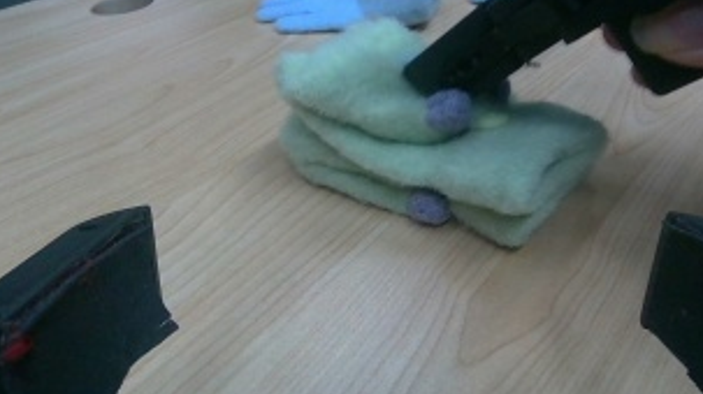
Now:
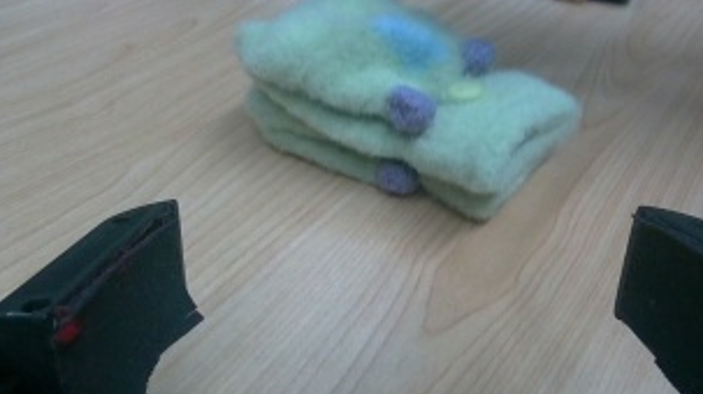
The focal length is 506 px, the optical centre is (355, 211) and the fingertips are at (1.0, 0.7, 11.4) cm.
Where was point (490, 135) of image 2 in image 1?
[519, 156]
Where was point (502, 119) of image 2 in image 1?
[530, 141]
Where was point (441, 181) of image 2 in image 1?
[472, 206]
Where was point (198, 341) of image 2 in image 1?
[235, 373]
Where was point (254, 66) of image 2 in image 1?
[296, 91]
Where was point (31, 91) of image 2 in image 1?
[79, 132]
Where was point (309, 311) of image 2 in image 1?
[344, 342]
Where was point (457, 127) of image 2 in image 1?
[485, 151]
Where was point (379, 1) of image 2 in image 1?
[409, 33]
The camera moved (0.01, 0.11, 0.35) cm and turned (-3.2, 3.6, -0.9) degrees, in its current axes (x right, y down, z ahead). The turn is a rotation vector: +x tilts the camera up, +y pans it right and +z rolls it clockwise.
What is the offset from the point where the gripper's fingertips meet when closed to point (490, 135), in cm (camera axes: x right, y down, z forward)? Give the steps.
Match in image 1: (519, 156)
Lens distortion: small
Without the rotation = (519, 156) rotated by (3.2, -3.6, 0.9) degrees = (487, 131)
Disparity in y = 131 - 135 = -4 px, too small to triangulate
Depth by eye ≈ 15.9 cm
Right of the camera = (x - centre x) · depth / focal length = (490 - 355) · 15.9 / 506 = 4.2 cm
Down from the camera = (y - centre y) · depth / focal length = (135 - 211) · 15.9 / 506 = -2.4 cm
From the fingertips = (right, down, depth) - fingertips = (4.2, -2.4, 15.9) - (1.0, 0.7, 11.4) = (3.2, -3.1, 4.5) cm
Is that point where the fingertips would close? no
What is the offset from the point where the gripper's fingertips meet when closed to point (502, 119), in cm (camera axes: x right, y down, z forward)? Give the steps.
Match in image 1: (530, 141)
Lens distortion: small
Without the rotation = (530, 141) rotated by (3.2, -3.6, 0.9) degrees = (498, 116)
Disparity in x = 498 - 502 = -4 px, too small to triangulate
Depth by eye ≈ 16.3 cm
Right of the camera = (x - centre x) · depth / focal length = (502 - 355) · 16.3 / 506 = 4.7 cm
Down from the camera = (y - centre y) · depth / focal length = (119 - 211) · 16.3 / 506 = -3.0 cm
From the fingertips = (right, down, depth) - fingertips = (4.7, -3.0, 16.3) - (1.0, 0.7, 11.4) = (3.7, -3.7, 4.9) cm
Is that point where the fingertips would close? no
